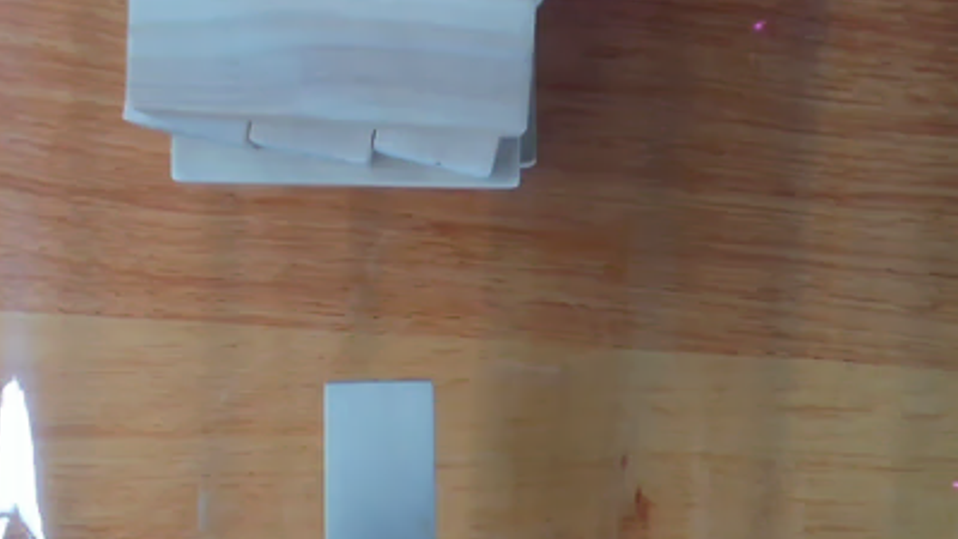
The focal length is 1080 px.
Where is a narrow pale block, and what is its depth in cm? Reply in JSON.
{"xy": [257, 49], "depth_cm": 20.3}
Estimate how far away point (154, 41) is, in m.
0.202
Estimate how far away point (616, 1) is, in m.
0.298
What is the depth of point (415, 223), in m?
0.304
